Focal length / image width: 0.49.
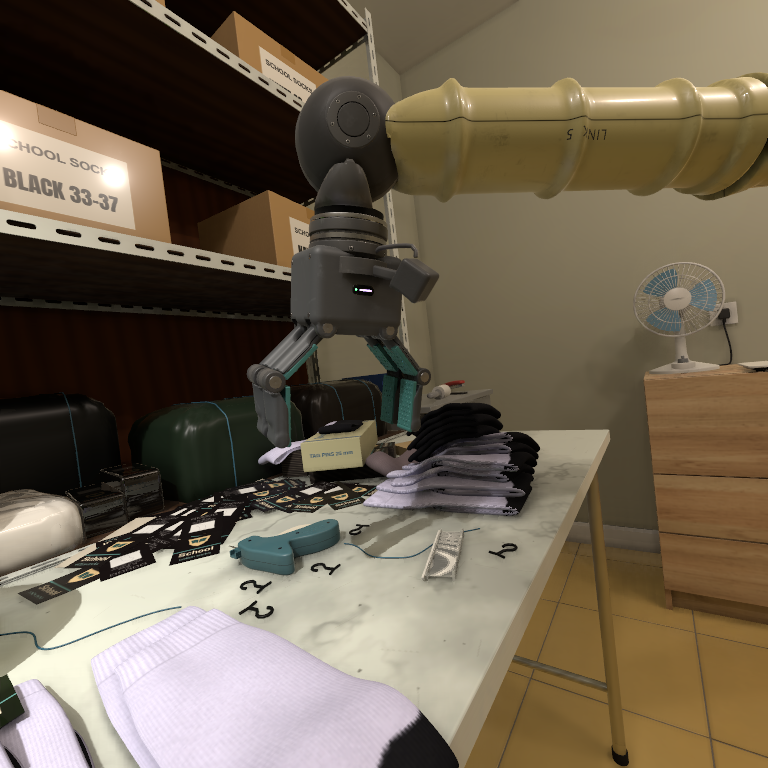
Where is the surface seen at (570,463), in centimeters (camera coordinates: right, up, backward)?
(30.8, -13.1, -65.0)

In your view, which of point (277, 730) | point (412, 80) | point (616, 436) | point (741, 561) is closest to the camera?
point (277, 730)

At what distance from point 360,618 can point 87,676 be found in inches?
7.49

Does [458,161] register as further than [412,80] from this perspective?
No

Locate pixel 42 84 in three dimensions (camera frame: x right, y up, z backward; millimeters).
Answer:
(-662, 581, -763)

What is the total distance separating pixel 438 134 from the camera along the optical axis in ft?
0.930

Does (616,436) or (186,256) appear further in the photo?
(616,436)

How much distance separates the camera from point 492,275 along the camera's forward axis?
80.36 inches

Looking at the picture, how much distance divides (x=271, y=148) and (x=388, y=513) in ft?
3.320

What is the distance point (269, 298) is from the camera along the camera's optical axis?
1.046m

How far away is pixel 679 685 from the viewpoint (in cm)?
105.6

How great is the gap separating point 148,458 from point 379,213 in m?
0.669

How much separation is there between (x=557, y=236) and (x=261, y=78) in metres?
1.494

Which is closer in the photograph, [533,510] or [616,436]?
[533,510]

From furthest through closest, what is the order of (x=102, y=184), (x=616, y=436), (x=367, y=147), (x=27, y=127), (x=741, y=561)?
1. (x=616, y=436)
2. (x=741, y=561)
3. (x=102, y=184)
4. (x=27, y=127)
5. (x=367, y=147)

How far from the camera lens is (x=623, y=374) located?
5.745ft

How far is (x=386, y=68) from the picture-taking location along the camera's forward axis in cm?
212.3

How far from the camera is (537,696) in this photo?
1.074m

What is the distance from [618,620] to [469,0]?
8.733 ft

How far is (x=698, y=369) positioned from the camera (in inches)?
53.88

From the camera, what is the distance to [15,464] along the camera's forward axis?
2.192 ft

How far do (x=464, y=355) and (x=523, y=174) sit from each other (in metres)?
1.886

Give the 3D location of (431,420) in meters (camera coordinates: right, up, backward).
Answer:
(0.071, -0.055, -0.591)
